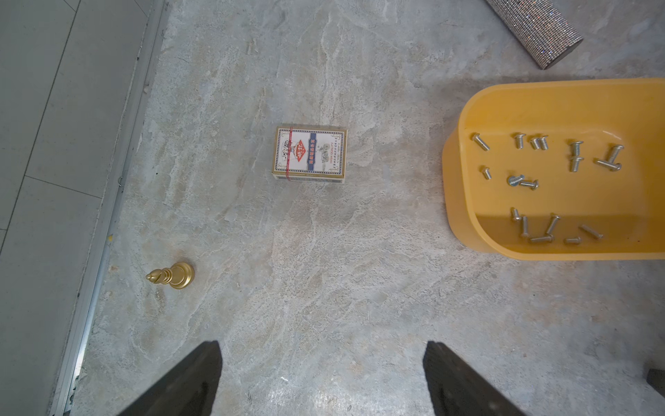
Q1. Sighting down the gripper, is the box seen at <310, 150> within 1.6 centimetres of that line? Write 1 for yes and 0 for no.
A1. 0

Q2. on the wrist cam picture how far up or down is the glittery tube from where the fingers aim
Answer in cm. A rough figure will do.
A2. Up: 16 centimetres.

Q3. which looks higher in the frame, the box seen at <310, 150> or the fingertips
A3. The box seen at <310, 150>.

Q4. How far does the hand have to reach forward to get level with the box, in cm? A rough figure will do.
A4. 22 centimetres.

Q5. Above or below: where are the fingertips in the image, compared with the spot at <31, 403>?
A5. Above.

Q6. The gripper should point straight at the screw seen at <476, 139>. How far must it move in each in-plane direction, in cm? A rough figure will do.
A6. Right: 19 centimetres, up: 4 centimetres.

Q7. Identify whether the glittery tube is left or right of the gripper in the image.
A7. Right.

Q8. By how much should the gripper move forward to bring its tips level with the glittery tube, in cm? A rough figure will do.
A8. 29 centimetres.

